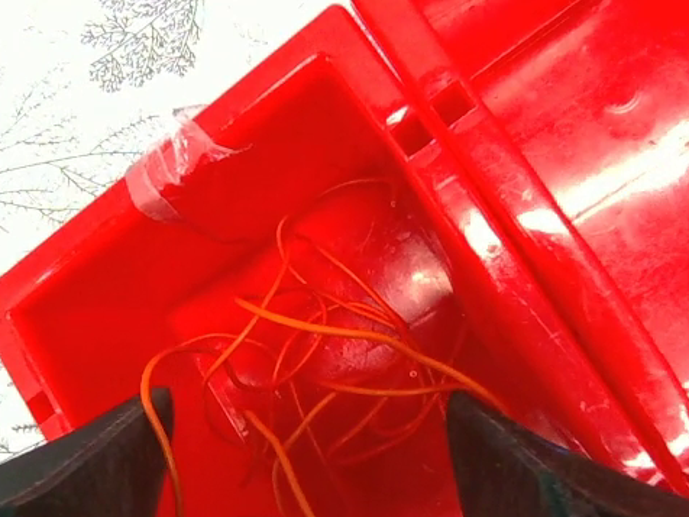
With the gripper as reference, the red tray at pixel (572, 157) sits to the right.
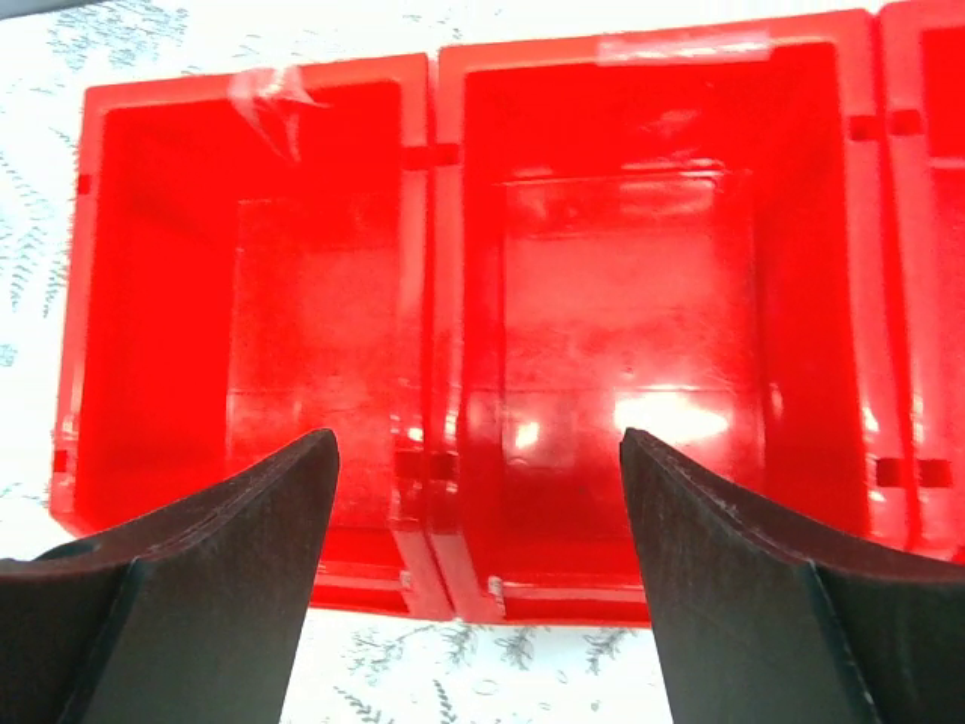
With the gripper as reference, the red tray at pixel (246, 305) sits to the left.
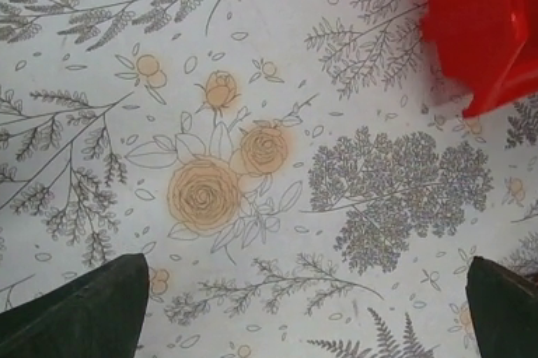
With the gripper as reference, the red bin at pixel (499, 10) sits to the right.
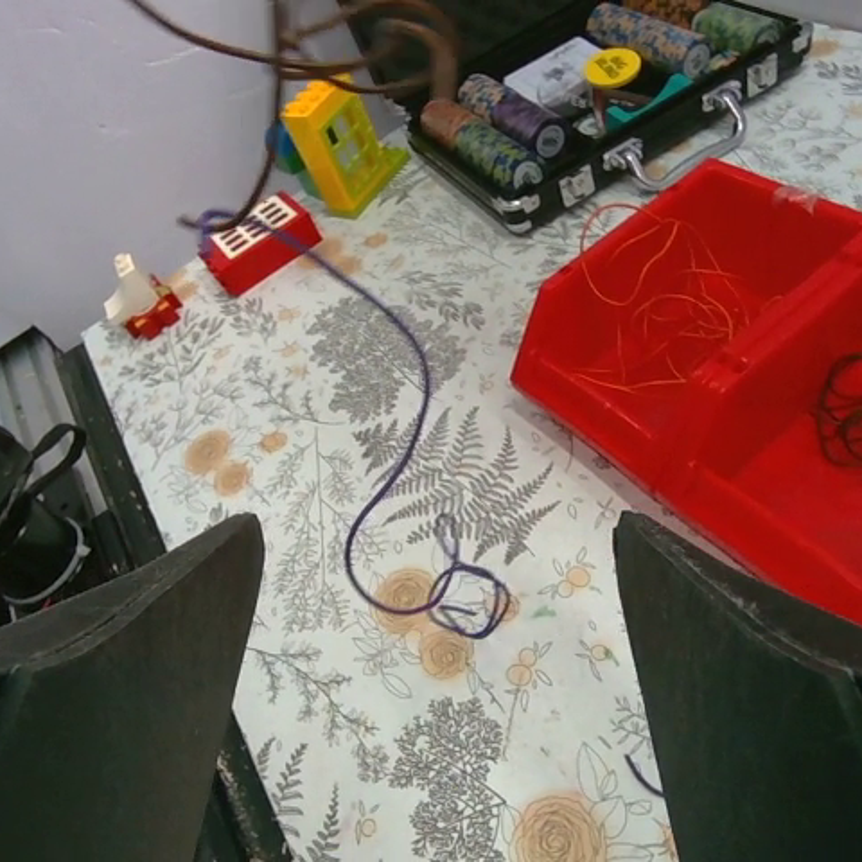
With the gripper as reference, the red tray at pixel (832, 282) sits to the right.
